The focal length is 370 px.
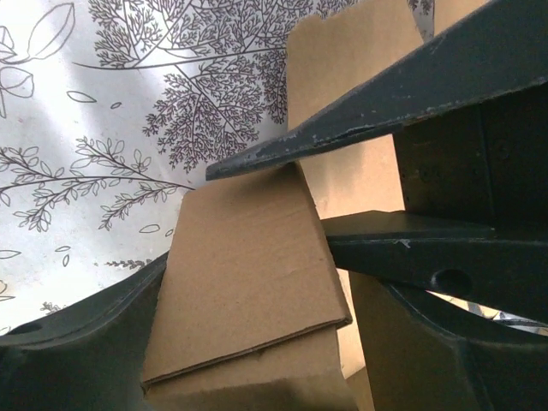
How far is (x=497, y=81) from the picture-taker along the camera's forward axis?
0.08 m

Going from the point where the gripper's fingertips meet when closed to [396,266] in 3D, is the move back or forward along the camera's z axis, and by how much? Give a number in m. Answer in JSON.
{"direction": "back", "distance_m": 0.046}

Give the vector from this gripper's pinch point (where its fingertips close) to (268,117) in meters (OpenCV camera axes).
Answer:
(-0.001, -0.061, 0.020)

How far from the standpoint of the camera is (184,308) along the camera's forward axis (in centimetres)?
10.2

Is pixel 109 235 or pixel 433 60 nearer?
pixel 433 60

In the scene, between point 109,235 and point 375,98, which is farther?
point 109,235

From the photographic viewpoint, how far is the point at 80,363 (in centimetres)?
6.7

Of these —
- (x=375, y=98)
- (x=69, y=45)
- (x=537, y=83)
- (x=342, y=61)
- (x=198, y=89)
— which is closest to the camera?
(x=537, y=83)

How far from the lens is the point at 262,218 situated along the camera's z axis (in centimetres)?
12.5

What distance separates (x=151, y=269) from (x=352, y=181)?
0.12m

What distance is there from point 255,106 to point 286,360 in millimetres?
114

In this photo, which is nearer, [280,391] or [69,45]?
[280,391]

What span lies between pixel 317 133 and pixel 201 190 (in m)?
0.07

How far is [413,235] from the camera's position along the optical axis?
0.331 ft

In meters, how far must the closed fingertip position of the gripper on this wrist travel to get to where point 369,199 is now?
0.09

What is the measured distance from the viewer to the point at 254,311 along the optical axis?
9.2 cm

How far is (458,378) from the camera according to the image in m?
0.06

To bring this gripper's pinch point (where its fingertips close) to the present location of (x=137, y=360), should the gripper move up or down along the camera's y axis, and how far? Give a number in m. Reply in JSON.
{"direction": "down", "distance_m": 0.020}

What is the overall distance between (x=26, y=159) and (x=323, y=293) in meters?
0.11

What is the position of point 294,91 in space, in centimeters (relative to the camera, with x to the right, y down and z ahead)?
(1.0, -5.3, 17.1)

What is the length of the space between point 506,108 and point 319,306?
0.07m

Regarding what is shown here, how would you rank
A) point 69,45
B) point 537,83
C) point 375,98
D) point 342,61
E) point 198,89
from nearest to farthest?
point 537,83 < point 375,98 < point 69,45 < point 198,89 < point 342,61

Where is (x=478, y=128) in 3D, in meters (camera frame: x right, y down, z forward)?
(0.059, -0.022, 0.106)

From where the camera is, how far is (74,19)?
114 millimetres

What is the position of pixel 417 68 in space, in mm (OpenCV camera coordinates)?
(35, -33, 89)

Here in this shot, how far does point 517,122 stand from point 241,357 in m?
0.09

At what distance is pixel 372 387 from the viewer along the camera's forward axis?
11.6cm
